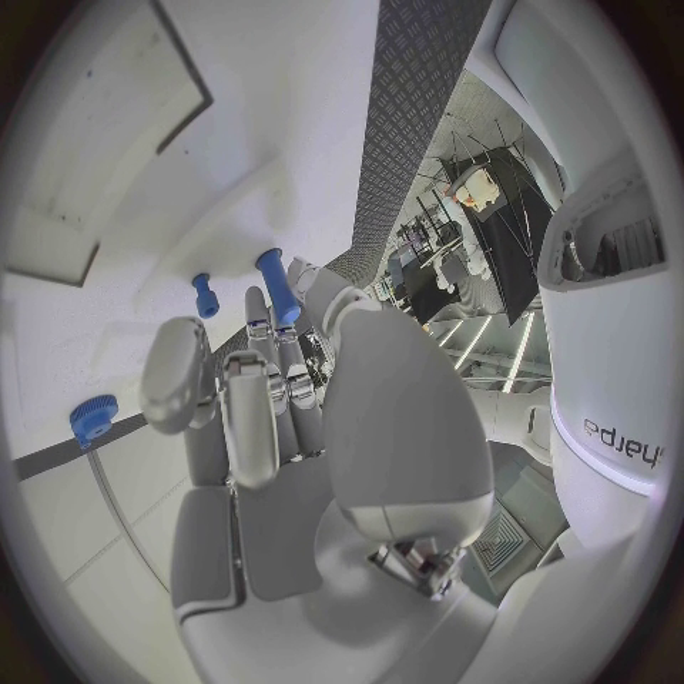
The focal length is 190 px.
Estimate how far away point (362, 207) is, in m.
0.172
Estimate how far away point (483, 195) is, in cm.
97.1
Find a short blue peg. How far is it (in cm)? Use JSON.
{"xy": [207, 295], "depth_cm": 9.6}
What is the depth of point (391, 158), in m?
0.121
